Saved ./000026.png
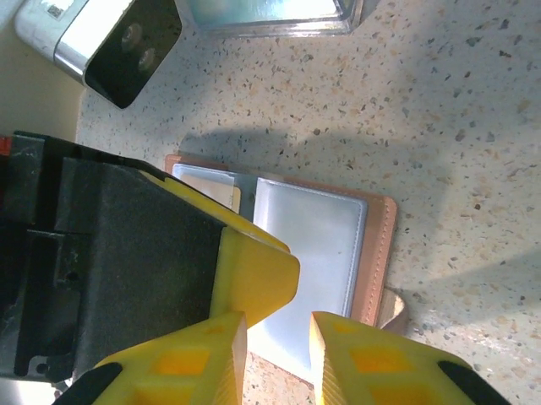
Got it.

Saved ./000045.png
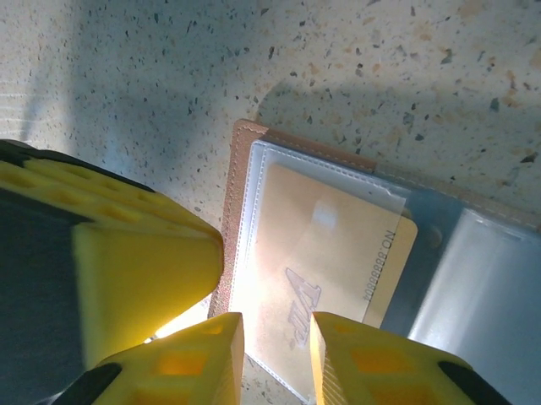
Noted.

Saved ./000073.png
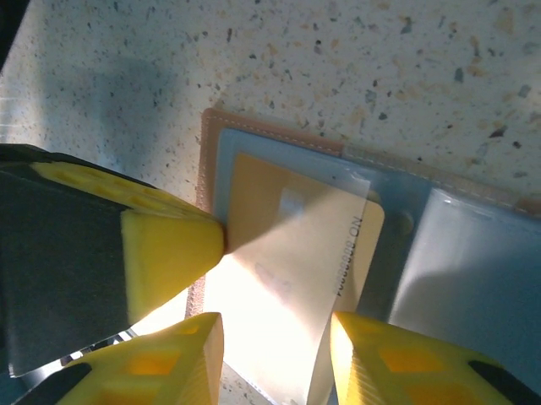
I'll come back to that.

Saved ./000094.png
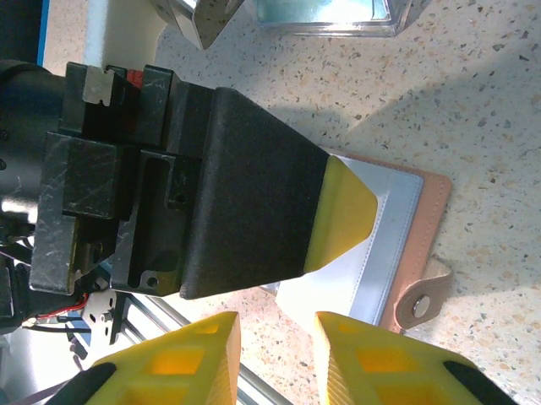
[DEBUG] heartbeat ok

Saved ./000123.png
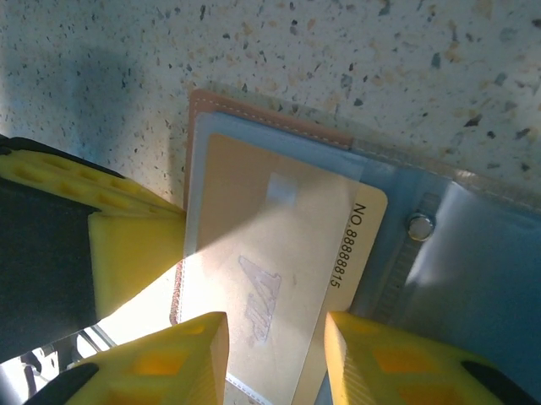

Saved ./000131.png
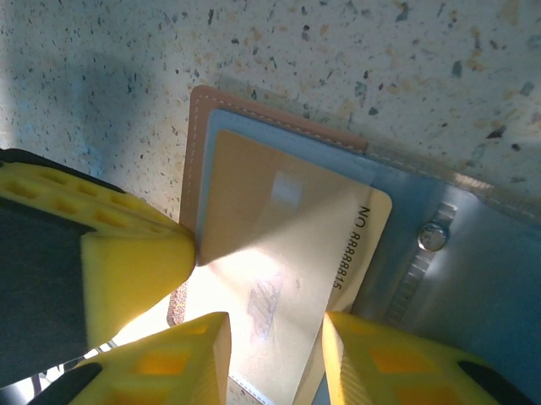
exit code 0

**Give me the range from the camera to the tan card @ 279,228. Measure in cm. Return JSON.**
{"result_cm": 9.9}

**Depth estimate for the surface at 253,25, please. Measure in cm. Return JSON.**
{"result_cm": 9.4}

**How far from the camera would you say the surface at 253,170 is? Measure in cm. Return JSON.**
{"result_cm": 10.3}

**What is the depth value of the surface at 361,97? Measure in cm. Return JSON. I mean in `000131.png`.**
{"result_cm": 8.1}

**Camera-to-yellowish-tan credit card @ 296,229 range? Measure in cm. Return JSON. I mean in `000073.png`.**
{"result_cm": 10.1}

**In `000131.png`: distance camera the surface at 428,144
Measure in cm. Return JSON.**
{"result_cm": 7.4}

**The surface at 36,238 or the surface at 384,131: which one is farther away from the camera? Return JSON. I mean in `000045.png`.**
{"result": "surface at 384,131"}

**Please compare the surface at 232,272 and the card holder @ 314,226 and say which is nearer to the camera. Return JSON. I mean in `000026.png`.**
{"result": "surface at 232,272"}

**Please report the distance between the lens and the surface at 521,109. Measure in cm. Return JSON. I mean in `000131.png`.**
{"result_cm": 6.3}

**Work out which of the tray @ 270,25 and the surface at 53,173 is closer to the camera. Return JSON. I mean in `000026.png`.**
{"result": "surface at 53,173"}

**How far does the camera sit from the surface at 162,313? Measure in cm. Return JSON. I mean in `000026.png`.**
{"result_cm": 8.8}

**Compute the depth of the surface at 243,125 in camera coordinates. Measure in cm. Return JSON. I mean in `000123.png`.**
{"result_cm": 10.0}

